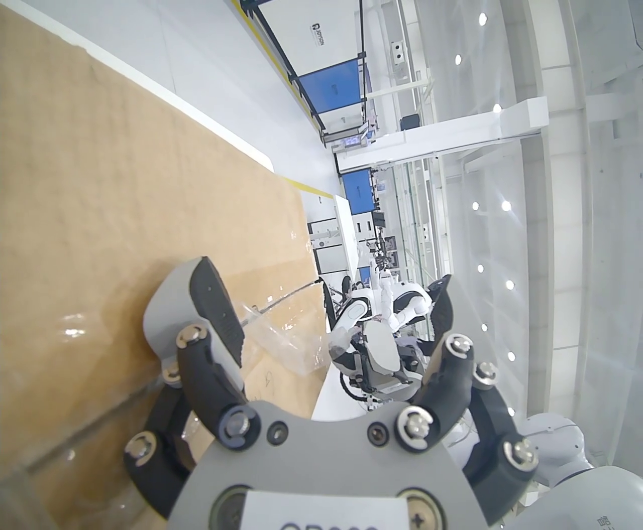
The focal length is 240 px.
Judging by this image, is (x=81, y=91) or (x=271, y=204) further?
(x=271, y=204)

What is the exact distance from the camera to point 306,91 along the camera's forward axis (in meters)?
3.919

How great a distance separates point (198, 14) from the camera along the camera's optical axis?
56.70 inches

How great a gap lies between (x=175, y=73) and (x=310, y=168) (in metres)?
2.820

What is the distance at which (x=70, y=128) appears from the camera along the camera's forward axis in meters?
0.068

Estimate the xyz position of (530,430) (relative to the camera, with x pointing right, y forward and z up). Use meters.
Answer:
(0.423, 0.463, -0.347)

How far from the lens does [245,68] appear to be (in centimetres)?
206.5

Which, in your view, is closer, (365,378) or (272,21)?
(365,378)

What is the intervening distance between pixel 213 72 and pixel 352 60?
2657 mm

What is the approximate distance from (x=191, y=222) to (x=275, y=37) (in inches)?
146.84

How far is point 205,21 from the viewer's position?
1.507 metres

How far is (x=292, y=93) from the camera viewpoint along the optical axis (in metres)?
3.529

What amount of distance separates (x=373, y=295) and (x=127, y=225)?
1.987m

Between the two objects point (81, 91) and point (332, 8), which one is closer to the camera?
point (81, 91)

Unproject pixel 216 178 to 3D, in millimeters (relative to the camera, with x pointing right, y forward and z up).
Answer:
(-66, 140, 52)

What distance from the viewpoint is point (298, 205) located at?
0.956 ft

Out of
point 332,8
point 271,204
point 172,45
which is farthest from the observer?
point 332,8

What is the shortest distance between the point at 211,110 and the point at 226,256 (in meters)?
1.794

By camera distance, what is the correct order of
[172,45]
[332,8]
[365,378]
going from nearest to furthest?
[365,378] → [172,45] → [332,8]

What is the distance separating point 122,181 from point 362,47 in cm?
414.2

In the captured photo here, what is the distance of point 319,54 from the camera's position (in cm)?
309.4

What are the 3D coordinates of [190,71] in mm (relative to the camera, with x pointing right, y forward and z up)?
(-802, 1318, 1126)

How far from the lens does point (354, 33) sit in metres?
2.791
